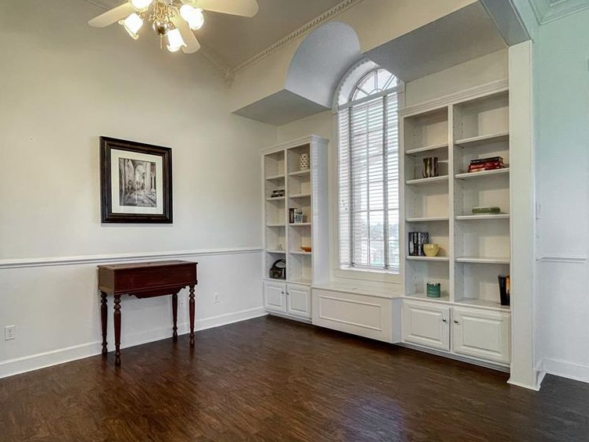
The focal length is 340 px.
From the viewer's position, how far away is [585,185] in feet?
9.85

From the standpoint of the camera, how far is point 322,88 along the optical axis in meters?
4.67

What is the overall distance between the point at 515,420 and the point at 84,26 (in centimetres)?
500

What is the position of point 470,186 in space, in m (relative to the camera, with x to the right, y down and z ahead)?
(1.72, -0.33, 3.60)

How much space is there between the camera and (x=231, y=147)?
15.9 feet

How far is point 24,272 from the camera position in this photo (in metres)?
2.95

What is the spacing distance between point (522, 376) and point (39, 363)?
13.7 ft

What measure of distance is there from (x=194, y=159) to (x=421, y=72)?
280 centimetres

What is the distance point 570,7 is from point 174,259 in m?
4.41

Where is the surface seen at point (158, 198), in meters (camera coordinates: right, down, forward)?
(-1.61, -0.26, 3.94)

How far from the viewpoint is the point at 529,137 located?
9.42 ft

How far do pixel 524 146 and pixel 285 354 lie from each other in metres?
2.75

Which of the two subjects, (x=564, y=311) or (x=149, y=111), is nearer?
(x=564, y=311)

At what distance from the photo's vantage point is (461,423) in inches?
88.0

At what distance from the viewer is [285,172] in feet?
16.2

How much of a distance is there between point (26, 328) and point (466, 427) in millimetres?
3621

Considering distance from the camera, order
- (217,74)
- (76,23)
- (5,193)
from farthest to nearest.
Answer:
(217,74)
(76,23)
(5,193)

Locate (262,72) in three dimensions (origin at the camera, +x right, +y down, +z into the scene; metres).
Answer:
(-0.43, -1.89, 4.47)

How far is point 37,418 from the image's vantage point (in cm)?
214

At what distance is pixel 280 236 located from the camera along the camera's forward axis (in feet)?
17.5

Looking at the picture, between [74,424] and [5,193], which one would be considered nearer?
[74,424]

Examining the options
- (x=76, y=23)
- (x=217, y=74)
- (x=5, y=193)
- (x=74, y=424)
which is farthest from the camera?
(x=217, y=74)

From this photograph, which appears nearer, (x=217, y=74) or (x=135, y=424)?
(x=135, y=424)
